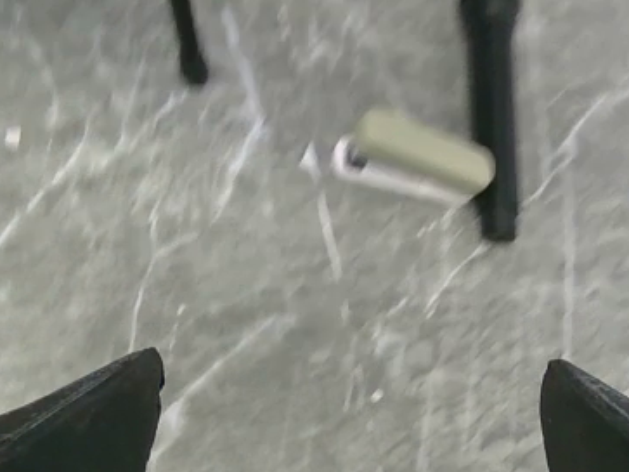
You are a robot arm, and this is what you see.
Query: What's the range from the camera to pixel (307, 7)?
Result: About 20.3 inches.
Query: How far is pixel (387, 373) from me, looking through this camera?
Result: About 16.4 inches.
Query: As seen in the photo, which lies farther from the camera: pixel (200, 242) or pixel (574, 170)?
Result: Pixel (574, 170).
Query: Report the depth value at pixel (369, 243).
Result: About 17.8 inches.
